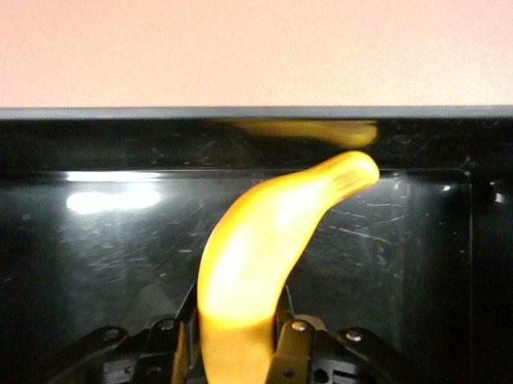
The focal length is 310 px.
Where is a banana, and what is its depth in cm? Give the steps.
Position in the image: (255, 246)
Edge pixels: (204, 367), (317, 165)
Apparent size = sqrt((317 - 204)**2 + (367 - 165)**2) = 231 px
Actual size ~ 9.4 cm
Distance = focal length * actual size / apparent size = 310 * 9.4 / 231 = 12.6 cm
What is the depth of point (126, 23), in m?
0.191
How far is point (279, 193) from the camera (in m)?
0.122
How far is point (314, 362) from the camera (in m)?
0.102
